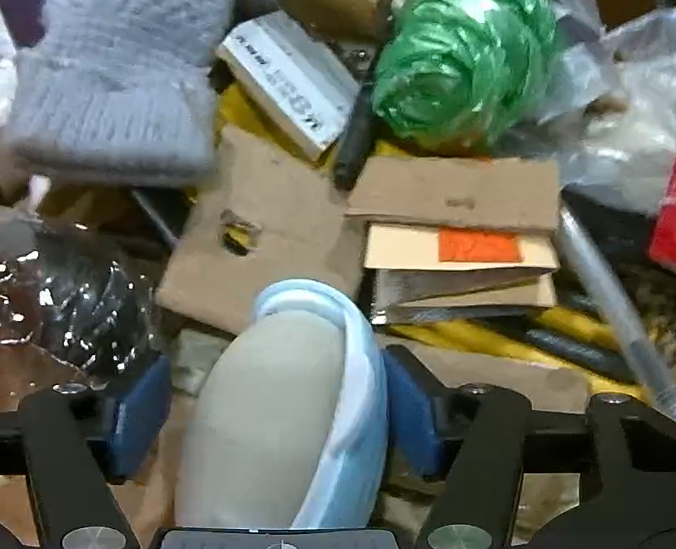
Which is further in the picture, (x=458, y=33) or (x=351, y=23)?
(x=351, y=23)

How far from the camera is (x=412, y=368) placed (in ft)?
0.410

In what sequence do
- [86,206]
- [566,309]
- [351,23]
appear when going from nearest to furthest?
[566,309], [86,206], [351,23]

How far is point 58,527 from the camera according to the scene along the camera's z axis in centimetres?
6.3

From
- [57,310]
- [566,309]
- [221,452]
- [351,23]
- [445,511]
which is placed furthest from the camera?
[351,23]

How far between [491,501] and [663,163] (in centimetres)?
28.1

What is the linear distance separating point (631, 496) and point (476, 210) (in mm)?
127

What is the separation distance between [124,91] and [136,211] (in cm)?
4.0

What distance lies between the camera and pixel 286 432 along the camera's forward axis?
116 millimetres

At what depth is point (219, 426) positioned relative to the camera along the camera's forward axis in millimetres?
120

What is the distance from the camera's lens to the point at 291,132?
8.36 inches

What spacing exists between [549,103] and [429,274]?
0.110m

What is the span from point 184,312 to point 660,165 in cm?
25.2

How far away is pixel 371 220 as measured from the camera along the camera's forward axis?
0.187 meters

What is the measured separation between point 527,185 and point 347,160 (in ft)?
0.203

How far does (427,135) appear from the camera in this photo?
219mm

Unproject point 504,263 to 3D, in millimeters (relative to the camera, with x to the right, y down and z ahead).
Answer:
(47, -3, 171)

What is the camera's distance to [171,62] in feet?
0.656

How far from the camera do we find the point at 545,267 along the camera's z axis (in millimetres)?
171

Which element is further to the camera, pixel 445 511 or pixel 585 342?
pixel 585 342

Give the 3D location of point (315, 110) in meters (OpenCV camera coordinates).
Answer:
(-0.008, -0.061, 0.226)

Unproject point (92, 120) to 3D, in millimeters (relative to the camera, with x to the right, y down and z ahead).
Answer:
(-71, -44, 168)

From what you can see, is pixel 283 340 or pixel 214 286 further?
pixel 214 286
